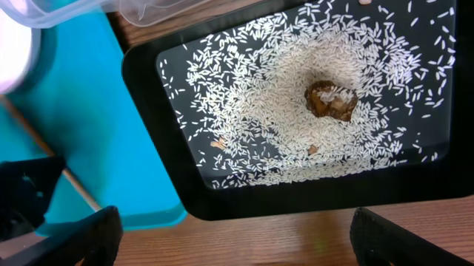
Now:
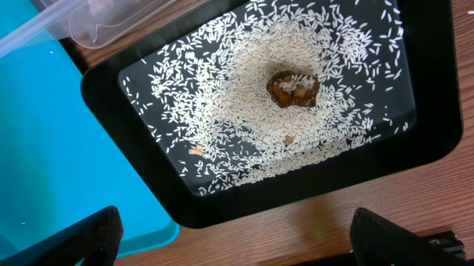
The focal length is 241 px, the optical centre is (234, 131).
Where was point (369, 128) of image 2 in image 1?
[396, 152]
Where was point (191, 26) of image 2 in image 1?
[240, 20]
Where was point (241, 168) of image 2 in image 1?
[259, 168]
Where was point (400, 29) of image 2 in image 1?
[451, 58]
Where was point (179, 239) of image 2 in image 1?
[183, 225]
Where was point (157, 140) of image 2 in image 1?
[181, 127]
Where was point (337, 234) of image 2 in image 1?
[340, 250]
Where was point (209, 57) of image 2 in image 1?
[251, 53]
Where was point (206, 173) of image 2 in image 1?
[223, 167]
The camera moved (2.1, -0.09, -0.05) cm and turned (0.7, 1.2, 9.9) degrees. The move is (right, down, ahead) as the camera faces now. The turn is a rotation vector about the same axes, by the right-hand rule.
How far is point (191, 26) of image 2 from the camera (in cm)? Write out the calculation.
Same point in image 1: (240, 20)
Lens distortion: small
With the camera's turn undone = (240, 20) rotated by (-0.7, -1.2, -9.9) degrees = (216, 25)
Shift in x = 216 − 191 = 25 px
Pixels from centre = 216 − 234 = -18 px
Depth = (focal length × move right − pixels from centre × move ahead) / shift = (241 × 2.1 − (-18) × (-0.05)) / 25 = (506.1 − 0.9) / 25 = 505.2 / 25 = 20.2 cm
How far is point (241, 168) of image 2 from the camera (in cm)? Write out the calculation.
Same point in image 1: (259, 168)
Lens distortion: small
With the camera's turn undone = (259, 168) rotated by (-0.7, -1.2, -9.9) degrees = (260, 167)
Shift in x = 260 − 241 = 19 px
Pixels from centre = 260 − 234 = 26 px
Depth = (focal length × move right − pixels from centre × move ahead) / shift = (241 × 2.1 − 26 × (-0.05)) / 19 = (506.1 − (-1.3)) / 19 = 507.4 / 19 = 26.7 cm
